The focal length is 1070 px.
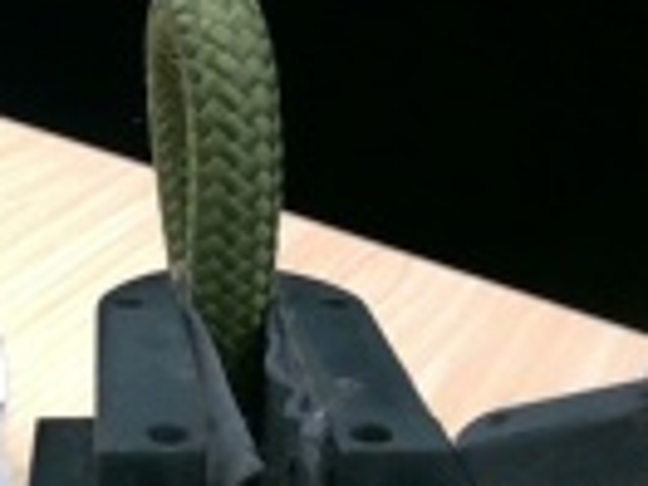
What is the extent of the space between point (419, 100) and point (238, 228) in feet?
3.30

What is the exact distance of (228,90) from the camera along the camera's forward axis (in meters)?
0.10

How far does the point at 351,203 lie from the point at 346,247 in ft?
2.08

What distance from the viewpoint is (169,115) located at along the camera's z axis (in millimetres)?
114

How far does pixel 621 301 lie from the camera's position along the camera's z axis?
108.0cm

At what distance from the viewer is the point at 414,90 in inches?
42.95

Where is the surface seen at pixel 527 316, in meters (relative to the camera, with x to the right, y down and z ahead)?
(0.091, 0.034, 0.513)

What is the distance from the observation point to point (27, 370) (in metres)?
0.42

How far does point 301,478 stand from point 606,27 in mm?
955

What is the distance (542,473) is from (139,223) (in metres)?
0.36

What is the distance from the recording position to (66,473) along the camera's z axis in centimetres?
8.3

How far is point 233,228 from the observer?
0.337 feet

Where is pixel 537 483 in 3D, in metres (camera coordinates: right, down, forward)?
(0.039, 0.046, 0.210)

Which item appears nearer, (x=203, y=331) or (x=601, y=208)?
(x=203, y=331)

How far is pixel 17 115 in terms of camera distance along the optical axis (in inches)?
54.36

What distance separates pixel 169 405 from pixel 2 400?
218 mm

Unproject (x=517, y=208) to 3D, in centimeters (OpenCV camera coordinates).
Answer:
(18.3, -3.2, 109.1)

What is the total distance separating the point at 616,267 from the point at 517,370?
2.046ft

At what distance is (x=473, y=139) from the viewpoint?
1081mm
